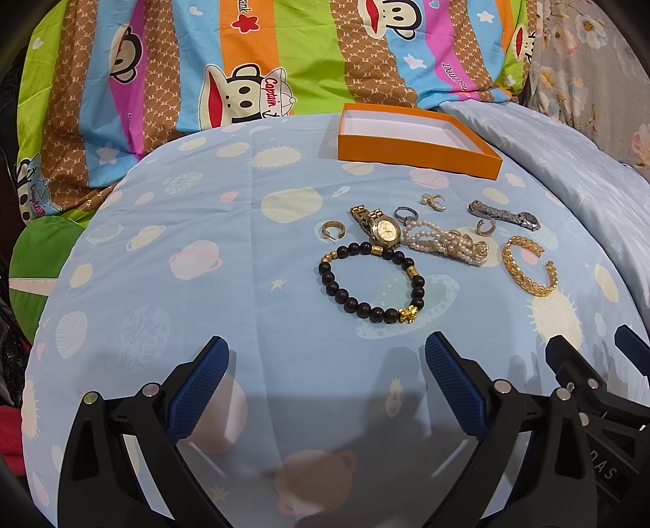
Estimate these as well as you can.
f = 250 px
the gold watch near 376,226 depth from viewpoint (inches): 6.7
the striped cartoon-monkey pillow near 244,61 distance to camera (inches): 15.5
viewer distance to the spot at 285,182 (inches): 9.4
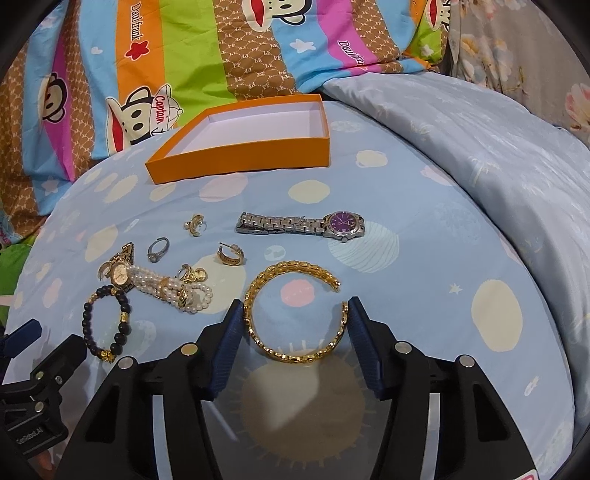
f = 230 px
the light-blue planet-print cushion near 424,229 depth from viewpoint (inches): 6.1
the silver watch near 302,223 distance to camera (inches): 6.4
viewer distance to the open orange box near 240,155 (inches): 8.1
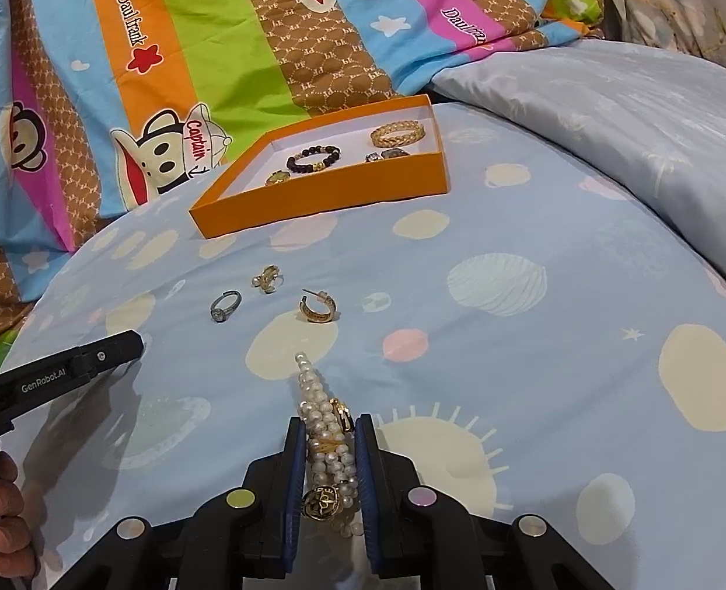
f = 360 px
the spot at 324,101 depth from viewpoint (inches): 19.7
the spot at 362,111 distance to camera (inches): 15.5
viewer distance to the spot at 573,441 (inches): 4.0
